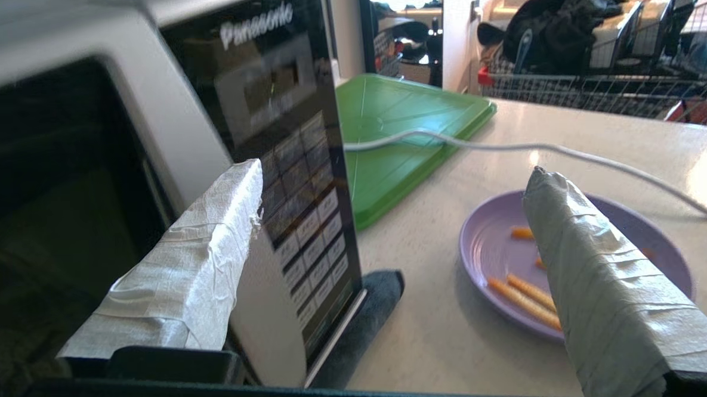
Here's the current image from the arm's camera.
Of the button panel @ (299,219) and the green board @ (392,130), which sits deeper in the scene?
Looks like the green board.
Please tell me the depth of pixel (535,324) as seen from the camera. (Unit: m) Roughly is fine.
0.31 meters.
Work out how far pixel (163,147) is from the camera's viewpoint. (Unit: m) Roughly is fine.
That's 0.12 meters.
What is the distance between the camera and pixel (387,180) in m? Roughly is fine.
It's 0.50 meters away.
Tell me: pixel (169,286) or pixel (36,274), which is nearer the camera?
Pixel (169,286) is closest.
